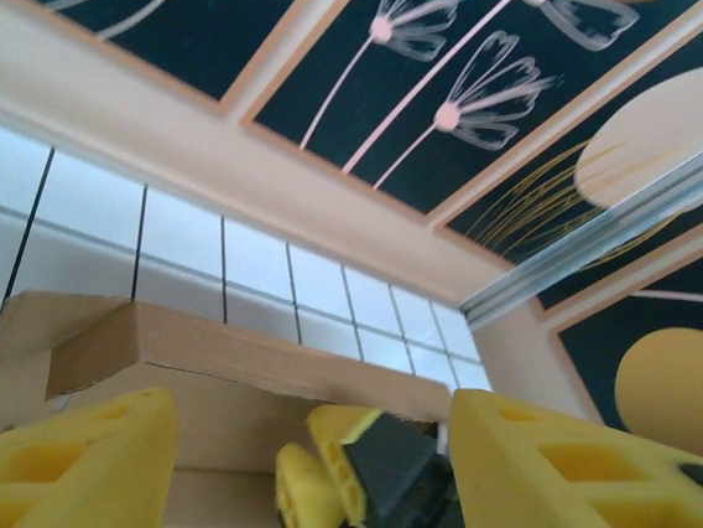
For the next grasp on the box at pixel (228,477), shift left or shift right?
Left.

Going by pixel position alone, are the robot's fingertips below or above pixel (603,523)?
Above.

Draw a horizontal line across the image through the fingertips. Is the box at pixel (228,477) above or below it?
Below.

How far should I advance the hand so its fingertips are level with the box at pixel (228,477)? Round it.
0.20 m.

